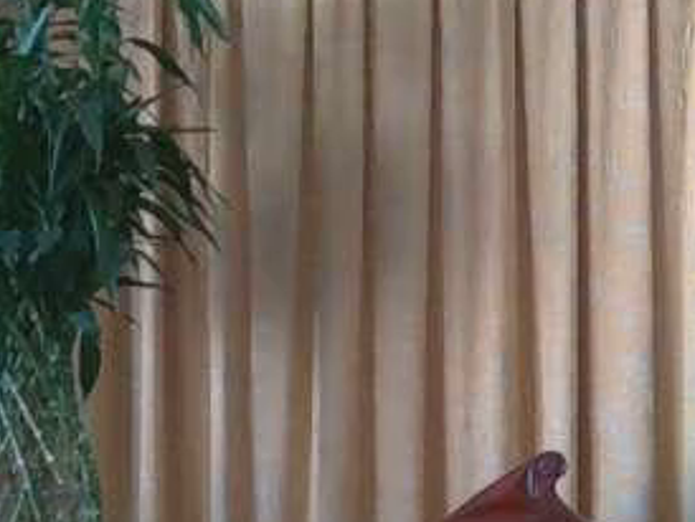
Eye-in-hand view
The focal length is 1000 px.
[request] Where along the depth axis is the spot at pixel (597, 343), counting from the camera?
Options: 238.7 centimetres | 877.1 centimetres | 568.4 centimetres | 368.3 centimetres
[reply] 238.7 centimetres
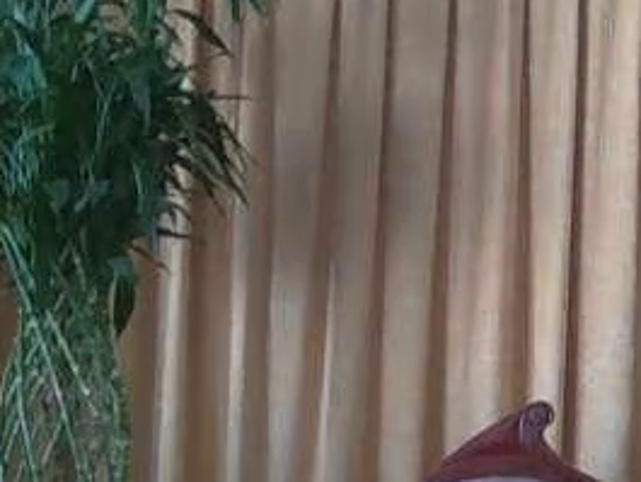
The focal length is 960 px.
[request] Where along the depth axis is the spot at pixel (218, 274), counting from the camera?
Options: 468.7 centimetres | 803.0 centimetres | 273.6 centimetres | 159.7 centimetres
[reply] 273.6 centimetres
